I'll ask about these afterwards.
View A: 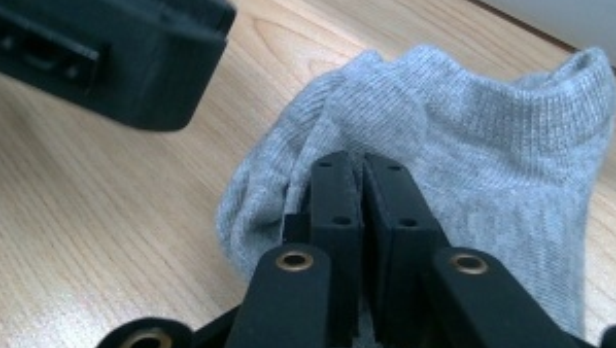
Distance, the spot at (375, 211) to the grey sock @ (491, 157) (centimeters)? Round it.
3 centimetres
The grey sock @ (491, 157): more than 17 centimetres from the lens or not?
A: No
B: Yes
A
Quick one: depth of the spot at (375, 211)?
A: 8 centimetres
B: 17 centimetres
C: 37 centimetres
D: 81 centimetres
A
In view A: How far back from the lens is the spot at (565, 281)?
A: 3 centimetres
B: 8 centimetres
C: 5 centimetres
B
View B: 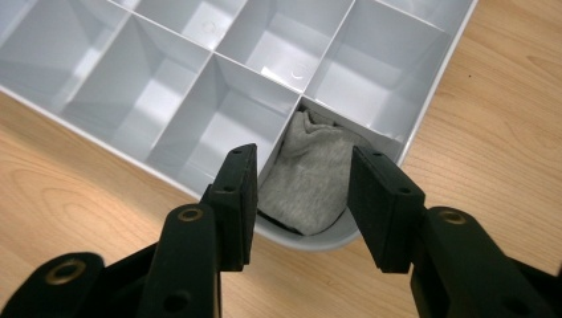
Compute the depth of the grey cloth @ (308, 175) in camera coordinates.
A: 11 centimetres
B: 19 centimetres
B
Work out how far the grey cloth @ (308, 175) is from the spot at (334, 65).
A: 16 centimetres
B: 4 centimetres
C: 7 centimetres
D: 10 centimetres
D
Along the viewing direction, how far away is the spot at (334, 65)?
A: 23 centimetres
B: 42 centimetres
A
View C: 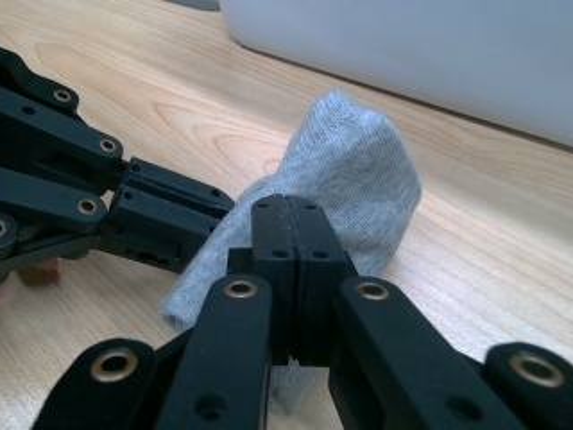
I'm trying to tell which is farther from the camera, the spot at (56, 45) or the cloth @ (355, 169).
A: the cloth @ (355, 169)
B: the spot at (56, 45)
B
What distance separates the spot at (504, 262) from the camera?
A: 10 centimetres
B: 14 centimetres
B
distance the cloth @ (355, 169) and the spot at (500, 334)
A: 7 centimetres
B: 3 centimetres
A
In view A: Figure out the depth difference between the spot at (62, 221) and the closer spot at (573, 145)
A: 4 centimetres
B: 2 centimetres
A
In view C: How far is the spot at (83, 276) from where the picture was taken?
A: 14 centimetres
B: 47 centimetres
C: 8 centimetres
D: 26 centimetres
A
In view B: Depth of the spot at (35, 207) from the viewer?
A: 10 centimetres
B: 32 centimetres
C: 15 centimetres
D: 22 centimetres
D
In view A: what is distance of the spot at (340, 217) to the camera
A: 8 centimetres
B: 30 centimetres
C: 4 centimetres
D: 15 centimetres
A
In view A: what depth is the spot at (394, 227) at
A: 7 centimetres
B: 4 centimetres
A
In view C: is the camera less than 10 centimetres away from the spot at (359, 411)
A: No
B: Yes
B
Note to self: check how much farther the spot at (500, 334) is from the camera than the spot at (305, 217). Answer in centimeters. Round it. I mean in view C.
4 centimetres
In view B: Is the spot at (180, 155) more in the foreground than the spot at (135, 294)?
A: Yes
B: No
B
